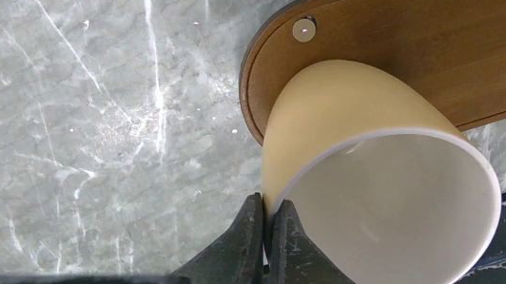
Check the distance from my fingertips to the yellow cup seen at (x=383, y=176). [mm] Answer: Measured at the fingertips, my distance to the yellow cup seen at (x=383, y=176) is 68 mm.
